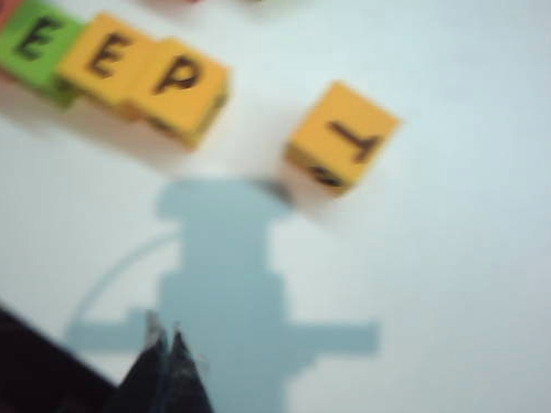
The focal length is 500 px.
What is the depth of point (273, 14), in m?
0.386
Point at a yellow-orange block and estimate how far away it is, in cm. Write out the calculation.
Position in the image: (345, 133)
Endpoints: (312, 175), (368, 99)
Apparent span = √((368 − 312)² + (175 − 99)²) = 94 px
Actual span ≈ 6.0 cm
Depth = focal length × actual span ÷ apparent span = 500 × 6.0 ÷ 94 = 31.9 cm
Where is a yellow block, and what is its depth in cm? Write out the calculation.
Position in the image: (106, 61)
Endpoints: (94, 98), (135, 29)
Apparent span = √((135 − 94)² + (98 − 29)²) = 80 px
Actual span ≈ 5.4 cm
Depth = focal length × actual span ÷ apparent span = 500 × 5.4 ÷ 80 = 33.8 cm
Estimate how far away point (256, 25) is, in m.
0.385
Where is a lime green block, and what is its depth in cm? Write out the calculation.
Position in the image: (33, 42)
Endpoints: (25, 82), (67, 14)
Apparent span = √((67 − 25)² + (82 − 14)²) = 80 px
Actual span ≈ 5.4 cm
Depth = focal length × actual span ÷ apparent span = 500 × 5.4 ÷ 80 = 33.8 cm
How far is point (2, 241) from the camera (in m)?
0.352
